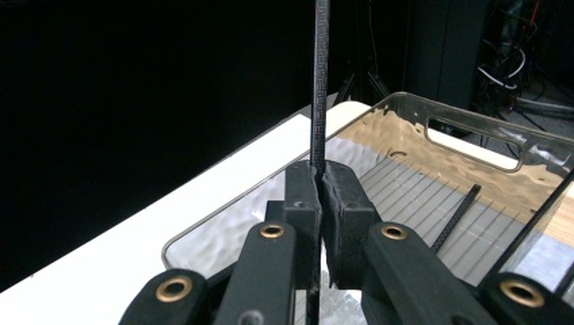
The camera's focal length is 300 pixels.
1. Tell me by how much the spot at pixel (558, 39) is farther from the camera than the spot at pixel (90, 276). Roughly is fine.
95 cm
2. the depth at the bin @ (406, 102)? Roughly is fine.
29 cm
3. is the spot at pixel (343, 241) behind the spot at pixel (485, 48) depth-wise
no
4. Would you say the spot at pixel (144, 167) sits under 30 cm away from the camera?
no
